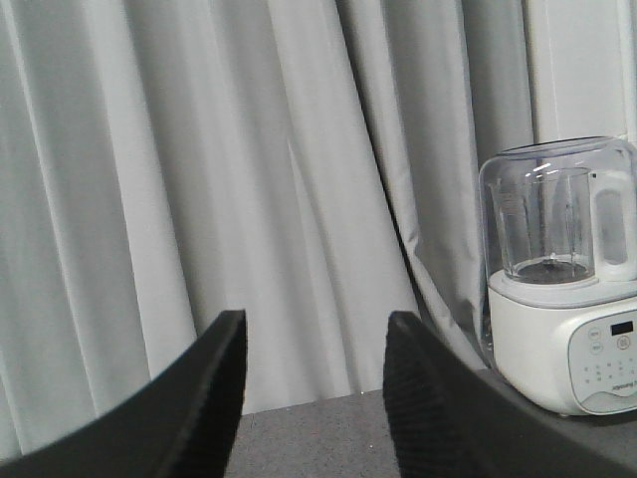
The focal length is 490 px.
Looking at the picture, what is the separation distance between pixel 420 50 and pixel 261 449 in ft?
2.110

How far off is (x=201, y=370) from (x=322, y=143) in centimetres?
70.6

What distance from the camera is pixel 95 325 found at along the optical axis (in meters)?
0.804

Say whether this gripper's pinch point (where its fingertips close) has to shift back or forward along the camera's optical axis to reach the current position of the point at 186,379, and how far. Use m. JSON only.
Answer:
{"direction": "back", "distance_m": 0.036}

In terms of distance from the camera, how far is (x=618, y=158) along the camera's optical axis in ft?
2.117

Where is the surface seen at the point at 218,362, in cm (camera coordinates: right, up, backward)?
(-1.7, -2.6, -9.1)

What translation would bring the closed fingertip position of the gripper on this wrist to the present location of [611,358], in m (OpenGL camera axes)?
(0.370, -0.142, -0.504)

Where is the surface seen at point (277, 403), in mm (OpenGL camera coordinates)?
(-64, -310, -844)

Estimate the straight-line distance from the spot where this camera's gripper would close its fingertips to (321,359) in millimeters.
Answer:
752

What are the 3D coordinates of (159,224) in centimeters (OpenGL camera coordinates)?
(-23.7, -0.6, -76.3)

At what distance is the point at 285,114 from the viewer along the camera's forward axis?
775 mm

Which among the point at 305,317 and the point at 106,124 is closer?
the point at 106,124

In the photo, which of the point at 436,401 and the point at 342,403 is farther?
the point at 342,403

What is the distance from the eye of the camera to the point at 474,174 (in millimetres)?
792

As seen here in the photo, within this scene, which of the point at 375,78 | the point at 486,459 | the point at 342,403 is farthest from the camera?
the point at 342,403

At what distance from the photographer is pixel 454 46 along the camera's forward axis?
2.470 feet

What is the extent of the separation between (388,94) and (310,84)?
0.395ft

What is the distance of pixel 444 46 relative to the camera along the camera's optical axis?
75.7 cm

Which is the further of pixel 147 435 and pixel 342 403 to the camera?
pixel 342 403

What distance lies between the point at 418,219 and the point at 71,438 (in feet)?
2.534

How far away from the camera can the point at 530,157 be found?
67.9cm

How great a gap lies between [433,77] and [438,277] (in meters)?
0.337

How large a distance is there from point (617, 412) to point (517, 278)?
0.674 feet

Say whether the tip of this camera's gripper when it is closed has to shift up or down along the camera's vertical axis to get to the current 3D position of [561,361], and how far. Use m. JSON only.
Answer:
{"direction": "down", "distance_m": 0.148}

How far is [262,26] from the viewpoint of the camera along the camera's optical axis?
75.7 cm

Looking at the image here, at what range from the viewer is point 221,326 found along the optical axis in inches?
4.20

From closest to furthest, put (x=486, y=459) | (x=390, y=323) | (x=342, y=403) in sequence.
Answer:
1. (x=486, y=459)
2. (x=390, y=323)
3. (x=342, y=403)
